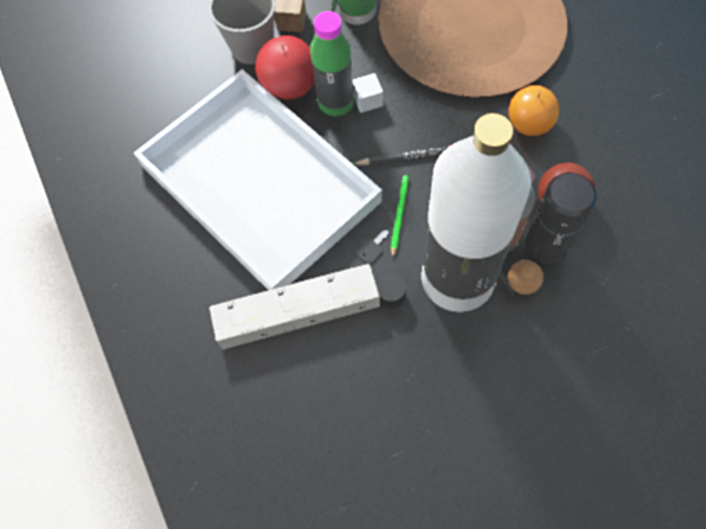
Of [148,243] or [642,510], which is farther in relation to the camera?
[148,243]

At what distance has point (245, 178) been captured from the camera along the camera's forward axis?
0.924 m

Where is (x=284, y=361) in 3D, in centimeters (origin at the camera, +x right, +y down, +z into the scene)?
(-7.9, 11.2, 82.9)

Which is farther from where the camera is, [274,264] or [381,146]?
[381,146]

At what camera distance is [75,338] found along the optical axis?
1.588m

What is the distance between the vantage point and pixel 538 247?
83.1 centimetres

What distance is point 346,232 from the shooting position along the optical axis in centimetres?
89.0

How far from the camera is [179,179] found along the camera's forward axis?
92.7 centimetres

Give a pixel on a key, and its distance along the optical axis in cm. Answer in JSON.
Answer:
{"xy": [370, 249], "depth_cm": 87.7}

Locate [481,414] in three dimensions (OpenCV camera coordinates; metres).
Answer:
(0.143, 0.167, 0.795)

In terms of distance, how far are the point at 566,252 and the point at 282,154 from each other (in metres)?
0.376

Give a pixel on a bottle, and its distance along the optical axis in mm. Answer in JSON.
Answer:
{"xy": [332, 65], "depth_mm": 867}

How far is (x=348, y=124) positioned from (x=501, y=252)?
336 mm

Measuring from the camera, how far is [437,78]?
3.154ft

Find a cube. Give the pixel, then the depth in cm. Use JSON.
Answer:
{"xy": [367, 93], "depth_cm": 93.3}

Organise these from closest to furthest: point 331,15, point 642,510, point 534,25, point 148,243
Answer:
point 642,510, point 331,15, point 148,243, point 534,25

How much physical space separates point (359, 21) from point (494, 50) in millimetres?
193

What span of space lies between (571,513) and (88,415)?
1.098 m

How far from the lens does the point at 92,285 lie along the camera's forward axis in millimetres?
878

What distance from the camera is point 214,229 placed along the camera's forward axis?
86.6cm
